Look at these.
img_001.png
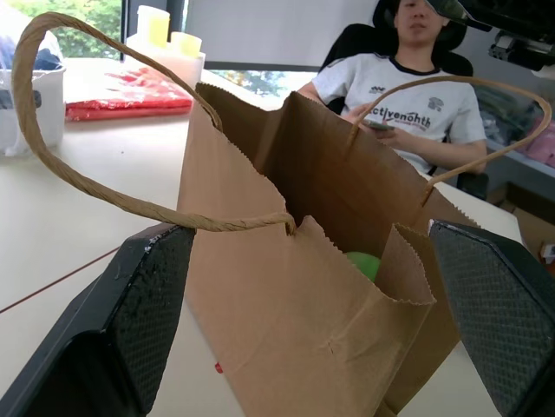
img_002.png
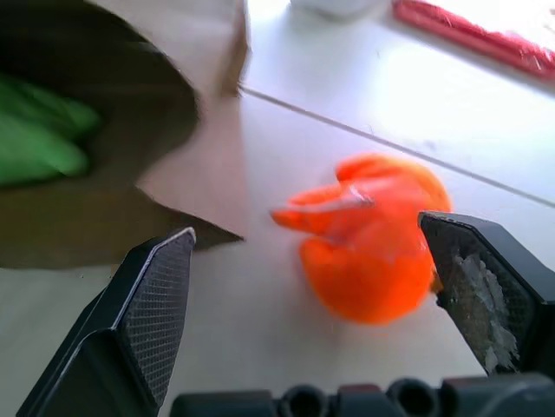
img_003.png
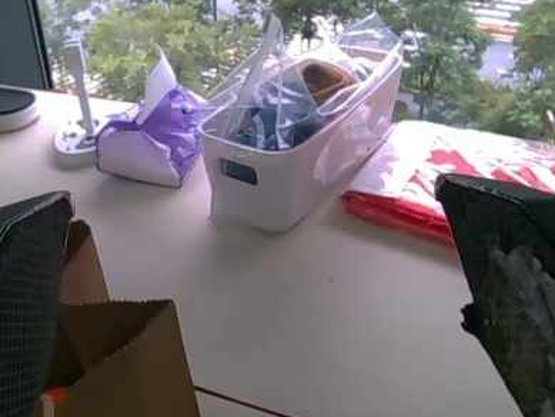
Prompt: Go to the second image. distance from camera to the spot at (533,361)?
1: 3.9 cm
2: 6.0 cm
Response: 2: 6.0 cm

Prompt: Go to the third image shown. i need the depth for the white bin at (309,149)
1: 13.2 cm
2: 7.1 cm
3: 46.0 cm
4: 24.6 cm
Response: 3: 46.0 cm

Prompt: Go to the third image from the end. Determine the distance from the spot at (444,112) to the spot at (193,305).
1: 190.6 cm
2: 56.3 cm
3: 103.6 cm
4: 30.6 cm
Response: 3: 103.6 cm

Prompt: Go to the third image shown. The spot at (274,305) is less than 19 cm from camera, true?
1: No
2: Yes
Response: 1: No

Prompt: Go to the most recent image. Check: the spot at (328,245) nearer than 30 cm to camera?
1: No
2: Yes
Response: 1: No

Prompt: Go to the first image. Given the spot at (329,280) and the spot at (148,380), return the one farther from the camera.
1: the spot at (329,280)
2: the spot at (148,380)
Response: 1: the spot at (329,280)

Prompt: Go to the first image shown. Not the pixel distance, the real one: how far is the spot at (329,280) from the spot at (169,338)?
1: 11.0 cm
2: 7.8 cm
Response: 2: 7.8 cm

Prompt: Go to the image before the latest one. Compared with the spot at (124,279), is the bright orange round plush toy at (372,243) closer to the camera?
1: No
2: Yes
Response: 1: No

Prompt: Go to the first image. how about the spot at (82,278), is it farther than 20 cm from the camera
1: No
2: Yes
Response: 2: Yes

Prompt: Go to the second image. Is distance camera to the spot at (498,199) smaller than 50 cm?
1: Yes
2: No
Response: 1: Yes

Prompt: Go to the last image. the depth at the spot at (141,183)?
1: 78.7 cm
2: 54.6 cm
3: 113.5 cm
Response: 2: 54.6 cm

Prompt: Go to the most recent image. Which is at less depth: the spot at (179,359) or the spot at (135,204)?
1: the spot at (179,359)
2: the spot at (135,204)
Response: 1: the spot at (179,359)

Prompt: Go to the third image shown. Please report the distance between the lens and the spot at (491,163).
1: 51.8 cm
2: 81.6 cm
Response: 1: 51.8 cm

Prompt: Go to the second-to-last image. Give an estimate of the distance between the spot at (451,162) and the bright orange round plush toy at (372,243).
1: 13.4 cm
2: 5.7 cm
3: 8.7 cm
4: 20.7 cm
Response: 1: 13.4 cm

